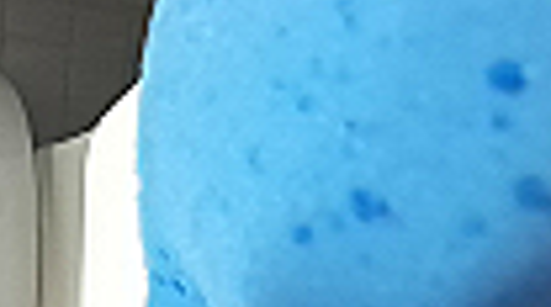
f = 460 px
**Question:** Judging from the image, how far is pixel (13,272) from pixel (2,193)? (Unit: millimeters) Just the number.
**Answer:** 62

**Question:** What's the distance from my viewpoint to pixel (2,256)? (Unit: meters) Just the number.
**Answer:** 0.326

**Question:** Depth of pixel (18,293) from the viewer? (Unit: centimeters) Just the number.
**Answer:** 33.7

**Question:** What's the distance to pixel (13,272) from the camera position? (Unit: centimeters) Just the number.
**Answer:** 33.2

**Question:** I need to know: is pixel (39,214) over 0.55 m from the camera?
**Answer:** no

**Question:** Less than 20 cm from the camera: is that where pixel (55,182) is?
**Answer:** no

